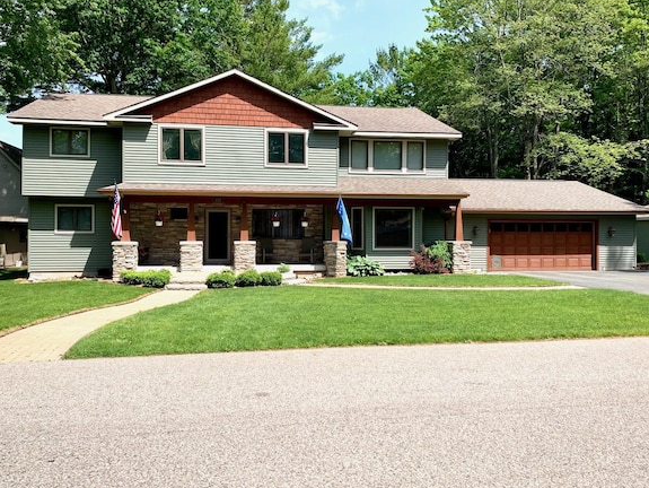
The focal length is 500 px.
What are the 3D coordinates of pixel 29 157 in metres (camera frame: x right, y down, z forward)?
(-10.87, -3.19, 18.31)

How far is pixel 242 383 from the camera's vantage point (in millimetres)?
5707

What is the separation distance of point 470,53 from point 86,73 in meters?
24.3

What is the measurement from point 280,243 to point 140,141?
262 inches

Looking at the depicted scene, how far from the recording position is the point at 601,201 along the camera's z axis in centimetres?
2297

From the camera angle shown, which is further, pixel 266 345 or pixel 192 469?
pixel 266 345

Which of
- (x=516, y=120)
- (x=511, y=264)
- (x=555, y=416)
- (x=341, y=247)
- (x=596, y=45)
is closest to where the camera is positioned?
(x=555, y=416)

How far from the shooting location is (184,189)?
17.4 metres

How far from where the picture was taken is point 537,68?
3062cm

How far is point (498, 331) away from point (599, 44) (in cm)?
2860

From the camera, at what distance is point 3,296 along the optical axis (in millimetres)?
13429

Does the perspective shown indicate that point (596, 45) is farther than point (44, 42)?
Yes

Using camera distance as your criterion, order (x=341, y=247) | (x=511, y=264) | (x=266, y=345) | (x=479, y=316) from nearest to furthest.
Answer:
(x=266, y=345) < (x=479, y=316) < (x=341, y=247) < (x=511, y=264)

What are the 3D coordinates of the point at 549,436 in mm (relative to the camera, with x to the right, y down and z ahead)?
(1888, 1617, 4189)

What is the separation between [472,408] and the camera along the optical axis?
4889mm

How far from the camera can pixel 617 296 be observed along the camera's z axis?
12.9m

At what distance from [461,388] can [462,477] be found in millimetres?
2138

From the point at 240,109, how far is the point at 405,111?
856 cm

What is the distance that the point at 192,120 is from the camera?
1851 centimetres

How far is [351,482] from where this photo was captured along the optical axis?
339 centimetres

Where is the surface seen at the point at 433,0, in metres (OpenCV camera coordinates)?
(7.72, -17.17, 34.90)

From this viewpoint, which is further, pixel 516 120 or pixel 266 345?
pixel 516 120

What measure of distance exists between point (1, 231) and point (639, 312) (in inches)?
1144
